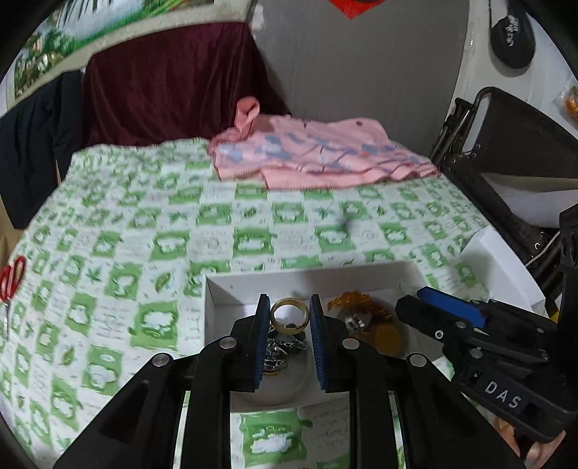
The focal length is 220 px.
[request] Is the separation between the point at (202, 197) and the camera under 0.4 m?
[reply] Yes
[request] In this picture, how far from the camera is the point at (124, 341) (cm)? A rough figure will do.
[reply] That's 14 cm.
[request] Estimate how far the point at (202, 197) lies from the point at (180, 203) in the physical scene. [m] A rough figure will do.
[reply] Just about 0.03 m.
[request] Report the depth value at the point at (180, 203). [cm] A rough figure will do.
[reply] Around 26 cm.
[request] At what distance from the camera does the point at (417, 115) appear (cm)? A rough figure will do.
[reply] I'd estimate 61 cm.
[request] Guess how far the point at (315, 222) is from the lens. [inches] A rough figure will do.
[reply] It's about 11 in away.
